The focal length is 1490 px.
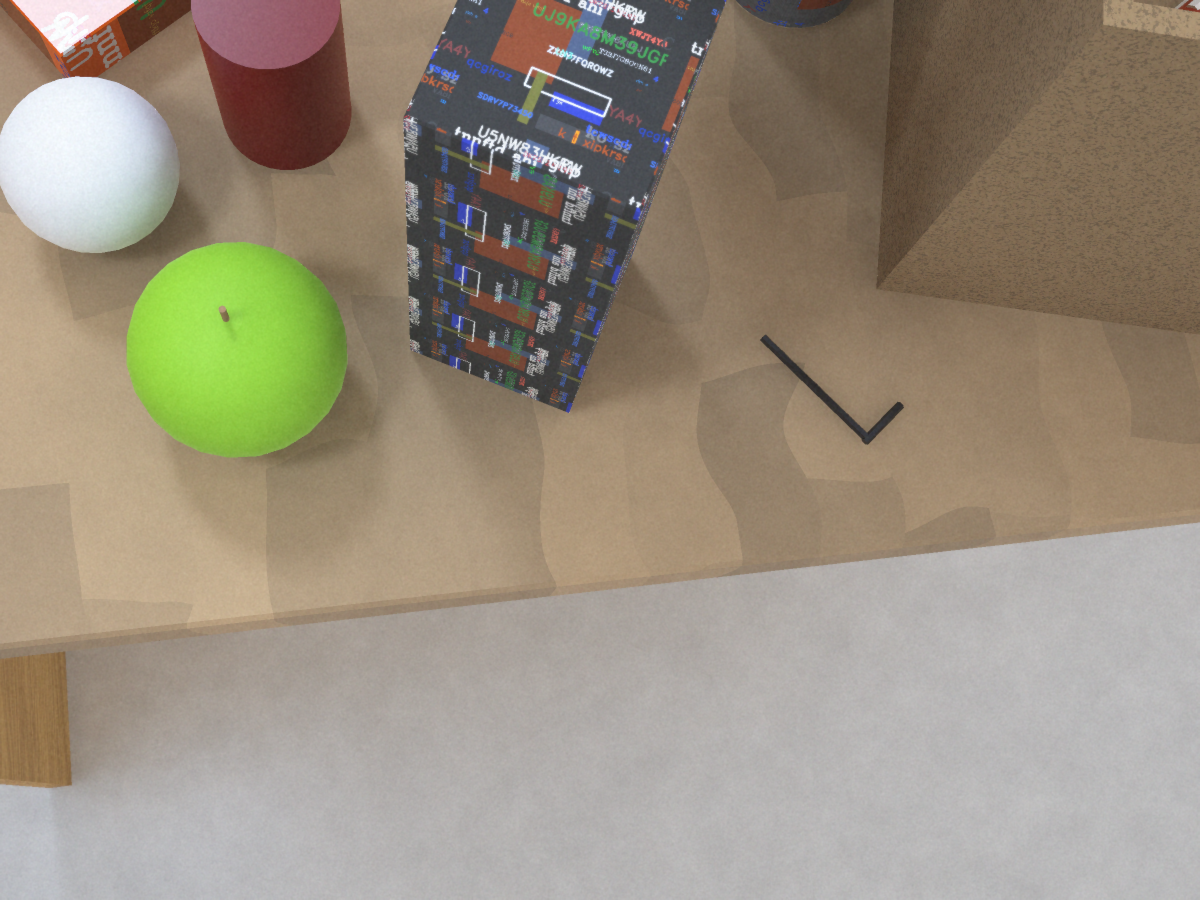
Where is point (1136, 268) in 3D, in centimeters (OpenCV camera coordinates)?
(21.1, -7.1, 58.6)

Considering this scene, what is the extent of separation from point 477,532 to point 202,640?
36.81 inches

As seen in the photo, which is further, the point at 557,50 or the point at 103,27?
the point at 103,27

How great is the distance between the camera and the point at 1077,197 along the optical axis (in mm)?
531

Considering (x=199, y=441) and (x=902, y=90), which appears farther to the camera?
(x=902, y=90)

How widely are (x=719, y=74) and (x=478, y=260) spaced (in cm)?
21.7

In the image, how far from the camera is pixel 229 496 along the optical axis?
1.913 ft

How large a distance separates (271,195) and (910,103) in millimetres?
268

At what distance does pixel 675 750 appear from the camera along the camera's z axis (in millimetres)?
1476

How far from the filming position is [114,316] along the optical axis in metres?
0.59

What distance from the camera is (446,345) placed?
58.1cm

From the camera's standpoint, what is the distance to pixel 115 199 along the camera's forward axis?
55.1cm

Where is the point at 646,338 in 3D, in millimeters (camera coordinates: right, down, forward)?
(19, -46, 618)

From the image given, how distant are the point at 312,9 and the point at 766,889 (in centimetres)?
111.8

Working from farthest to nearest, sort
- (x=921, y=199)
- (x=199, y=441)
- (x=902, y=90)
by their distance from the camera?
(x=902, y=90)
(x=921, y=199)
(x=199, y=441)

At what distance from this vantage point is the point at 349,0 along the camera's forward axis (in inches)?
25.18

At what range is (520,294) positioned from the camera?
0.50 metres
